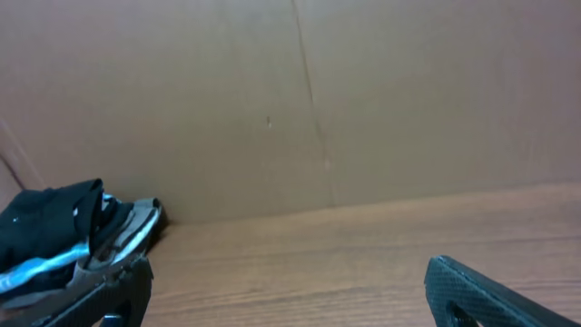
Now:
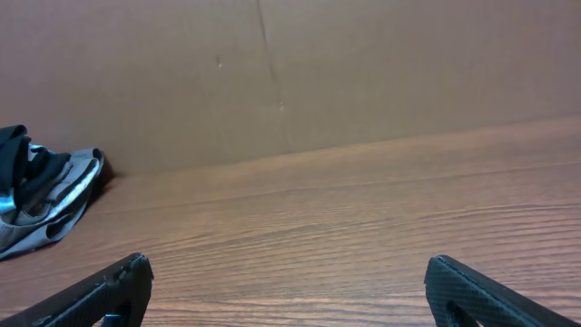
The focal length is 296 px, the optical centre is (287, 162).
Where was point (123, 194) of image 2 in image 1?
[177, 243]
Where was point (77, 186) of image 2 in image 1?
[138, 234]
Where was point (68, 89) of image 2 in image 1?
[137, 146]
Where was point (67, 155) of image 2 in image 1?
[131, 204]
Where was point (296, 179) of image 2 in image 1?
[342, 235]
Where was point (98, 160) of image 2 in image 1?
[157, 209]
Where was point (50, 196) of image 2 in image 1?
[116, 243]
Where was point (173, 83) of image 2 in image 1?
[228, 141]
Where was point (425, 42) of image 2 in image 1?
[469, 102]
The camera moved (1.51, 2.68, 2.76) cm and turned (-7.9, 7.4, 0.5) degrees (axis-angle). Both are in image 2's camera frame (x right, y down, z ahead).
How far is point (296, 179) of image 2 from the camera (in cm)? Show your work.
Same point in image 1: (342, 235)
Lens distortion: small
Corrected for the turn = (342, 235) rotated by (7.9, -7.4, -0.5) degrees = (303, 192)
Disparity in y = 192 - 179 = 13 px
Pixels from centre = 192 - 162 = 30 px
Depth = (focal length × move down - pixels from centre × move ahead) / disparity = (296 × 2.68 - 30 × 2.76) / 13 = (793.28 - 82.8) / 13 = 710.48 / 13 = 54.7 cm
